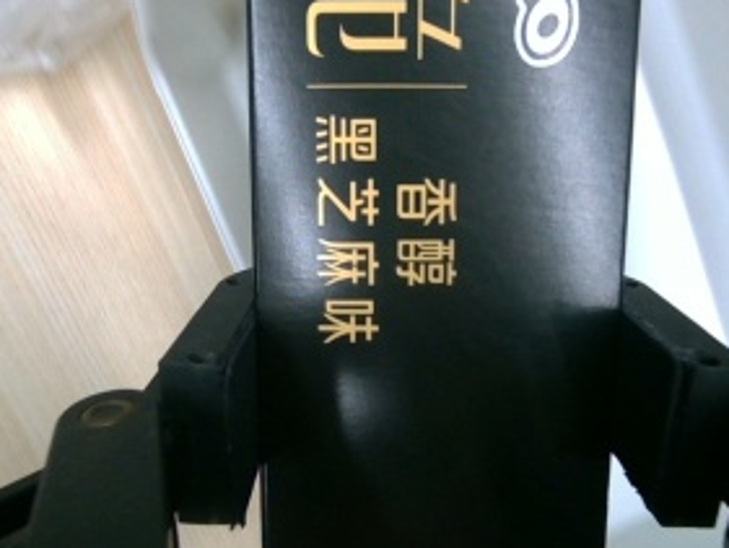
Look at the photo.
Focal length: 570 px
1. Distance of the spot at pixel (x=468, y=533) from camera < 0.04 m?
no
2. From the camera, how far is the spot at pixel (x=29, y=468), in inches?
9.0 in
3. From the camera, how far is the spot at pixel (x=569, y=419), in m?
0.086 m
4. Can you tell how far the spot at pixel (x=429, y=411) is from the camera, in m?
0.086 m
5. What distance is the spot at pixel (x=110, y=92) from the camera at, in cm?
21.5 cm
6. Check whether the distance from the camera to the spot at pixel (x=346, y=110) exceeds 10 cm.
no
